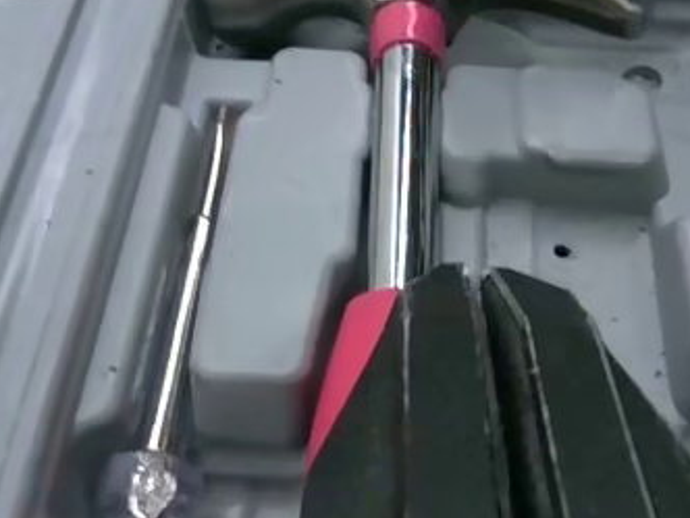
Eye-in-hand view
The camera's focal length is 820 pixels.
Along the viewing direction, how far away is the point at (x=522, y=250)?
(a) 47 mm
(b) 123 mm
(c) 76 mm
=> b
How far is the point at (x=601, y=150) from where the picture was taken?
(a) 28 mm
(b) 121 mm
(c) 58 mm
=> b
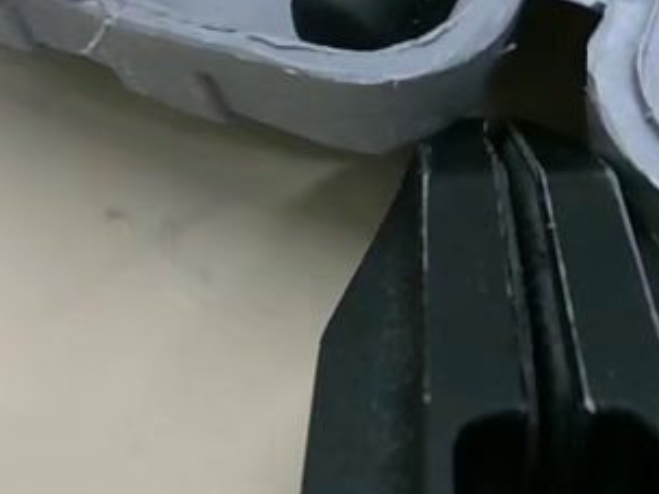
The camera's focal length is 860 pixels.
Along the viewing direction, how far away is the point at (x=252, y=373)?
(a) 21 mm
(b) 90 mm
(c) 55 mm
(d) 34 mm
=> b
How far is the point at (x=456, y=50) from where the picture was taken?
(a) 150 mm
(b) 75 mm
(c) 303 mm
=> b
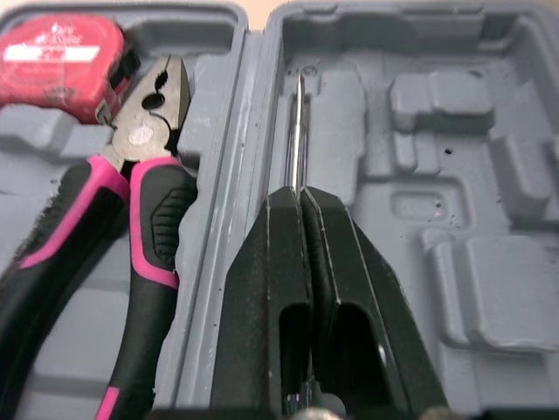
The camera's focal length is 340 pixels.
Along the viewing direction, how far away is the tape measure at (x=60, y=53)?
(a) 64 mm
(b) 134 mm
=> b
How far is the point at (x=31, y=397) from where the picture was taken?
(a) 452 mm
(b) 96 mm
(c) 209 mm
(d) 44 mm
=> b
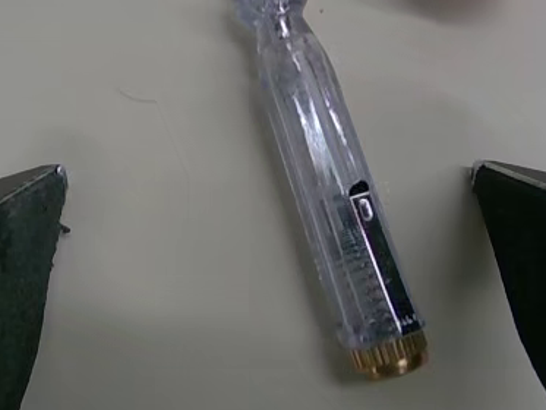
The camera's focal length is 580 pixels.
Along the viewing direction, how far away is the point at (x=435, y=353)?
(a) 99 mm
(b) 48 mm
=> a
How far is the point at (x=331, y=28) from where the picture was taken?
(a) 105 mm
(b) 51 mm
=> a
